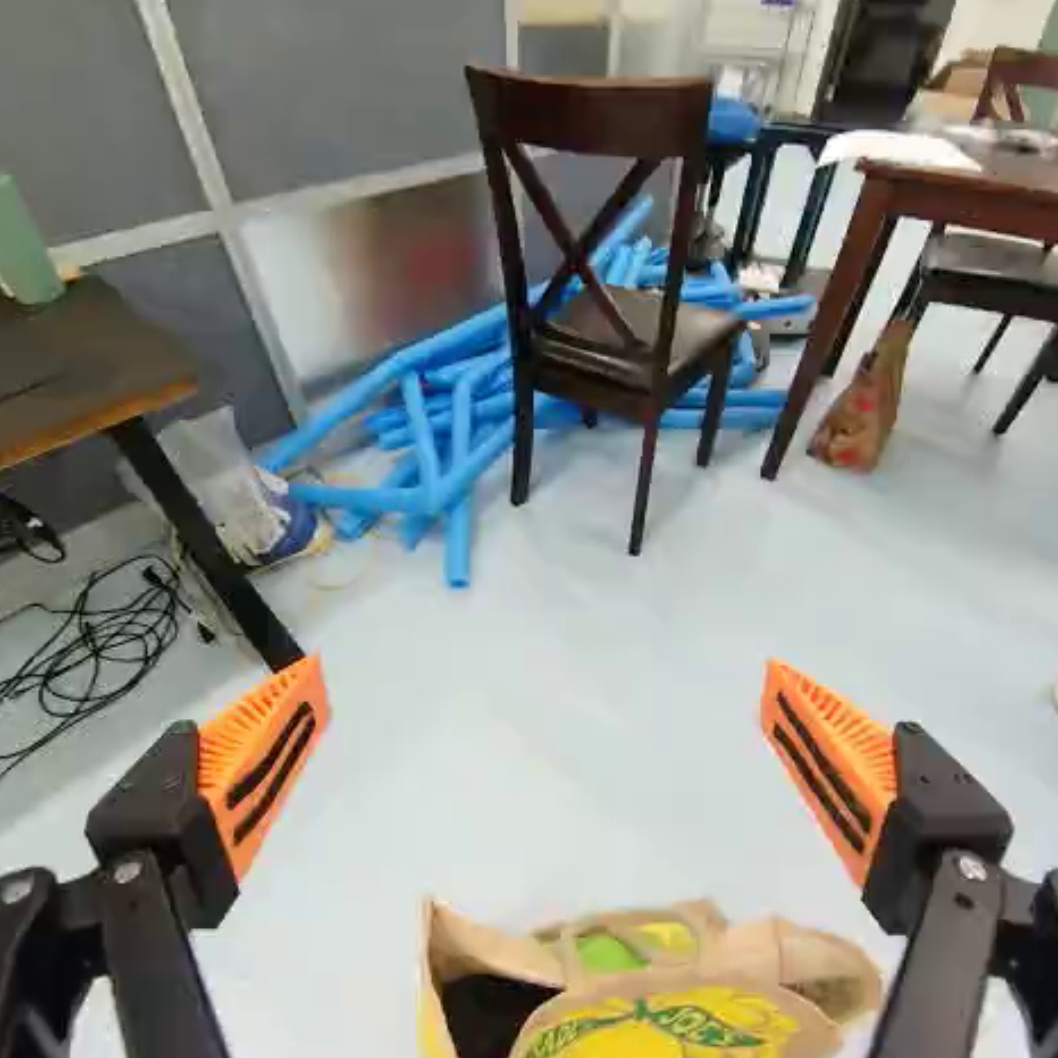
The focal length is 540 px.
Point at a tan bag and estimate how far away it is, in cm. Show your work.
Position in the image: (850, 441)
Edges: (836, 467), (909, 321)
Apparent size = sqrt((909 - 836)**2 + (467 - 321)**2) = 163 px
True size ~ 44.3 cm
Distance from the camera = focal length * true size / apparent size = 540 * 44.3 / 163 = 146.8 cm
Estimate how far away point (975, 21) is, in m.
4.571
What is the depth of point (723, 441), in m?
1.681
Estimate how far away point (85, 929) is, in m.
0.102
